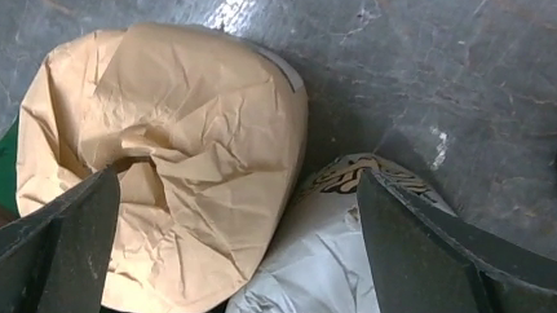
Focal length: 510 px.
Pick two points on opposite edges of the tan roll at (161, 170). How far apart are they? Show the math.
Real span ~ 10.3 cm
Opposite edges: (17, 162), (296, 178)
Span in the image = sqrt((296 - 17)**2 + (178 - 162)**2) = 279 px
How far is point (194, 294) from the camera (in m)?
0.17
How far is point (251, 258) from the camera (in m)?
0.17
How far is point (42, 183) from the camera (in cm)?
18.3
